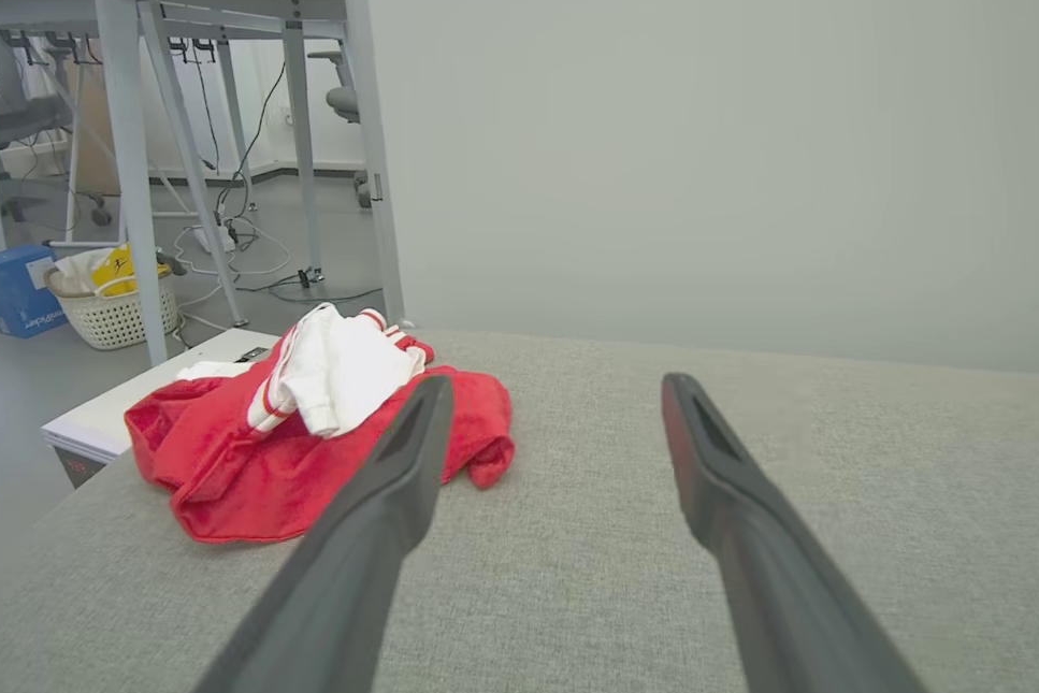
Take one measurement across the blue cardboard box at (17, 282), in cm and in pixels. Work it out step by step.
True size ≈ 21.5 cm
Edges: (9, 250), (32, 336)
Apparent size = sqrt((32 - 9)^2 + (336 - 250)^2) = 89 px
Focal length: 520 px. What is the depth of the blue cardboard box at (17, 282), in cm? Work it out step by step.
Depth = focal length * true size / apparent size = 520 * 21.5 / 89 = 125.6 cm
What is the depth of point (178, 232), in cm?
209.3
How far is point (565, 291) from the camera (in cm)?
71.9
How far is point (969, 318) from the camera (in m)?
0.629
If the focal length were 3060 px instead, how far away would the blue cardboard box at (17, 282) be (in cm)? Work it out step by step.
Depth = focal length * true size / apparent size = 3060 * 21.5 / 89 = 739.2 cm
